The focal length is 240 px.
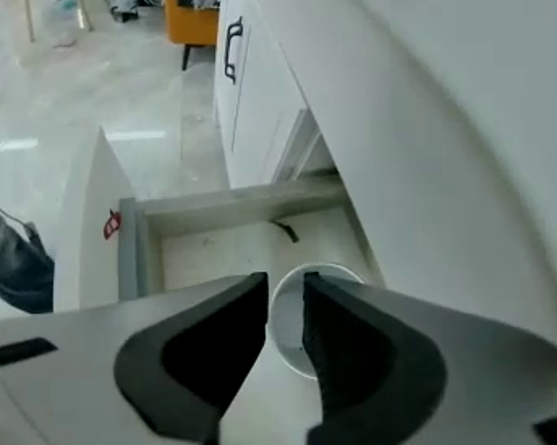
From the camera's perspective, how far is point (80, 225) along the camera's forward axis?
11.2 centimetres

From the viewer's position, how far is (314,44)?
0.437 ft

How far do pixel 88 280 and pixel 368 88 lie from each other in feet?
0.565

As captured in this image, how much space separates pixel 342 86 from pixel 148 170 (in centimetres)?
84.9

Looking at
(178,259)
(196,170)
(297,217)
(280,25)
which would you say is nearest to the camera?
(280,25)

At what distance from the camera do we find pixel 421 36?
0.211 ft

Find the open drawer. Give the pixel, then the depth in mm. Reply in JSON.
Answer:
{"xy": [204, 250], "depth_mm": 244}

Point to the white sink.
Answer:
[463,57]

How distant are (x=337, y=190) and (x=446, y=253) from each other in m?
0.164

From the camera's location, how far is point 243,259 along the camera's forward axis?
0.817 ft

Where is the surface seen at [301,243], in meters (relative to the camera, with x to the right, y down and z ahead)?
(0.025, 0.023, 0.265)

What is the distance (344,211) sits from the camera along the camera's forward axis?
11.22 inches

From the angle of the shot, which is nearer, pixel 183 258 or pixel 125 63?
pixel 183 258

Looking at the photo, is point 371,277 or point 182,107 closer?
point 371,277

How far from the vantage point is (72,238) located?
10.9 centimetres

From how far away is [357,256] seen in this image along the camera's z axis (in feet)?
0.885

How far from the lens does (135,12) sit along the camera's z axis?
1040 mm

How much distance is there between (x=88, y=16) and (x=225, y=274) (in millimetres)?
1879

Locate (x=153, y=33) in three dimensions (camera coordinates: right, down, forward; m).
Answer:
(-0.777, -1.071, 1.059)
